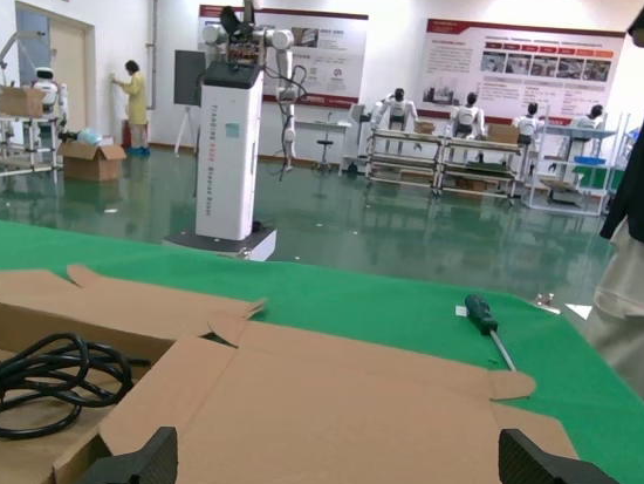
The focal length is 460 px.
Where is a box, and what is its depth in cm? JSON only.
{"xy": [91, 163], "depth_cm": 494.1}
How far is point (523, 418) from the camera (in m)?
0.397
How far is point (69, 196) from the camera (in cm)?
412.1
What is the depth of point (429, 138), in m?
6.014
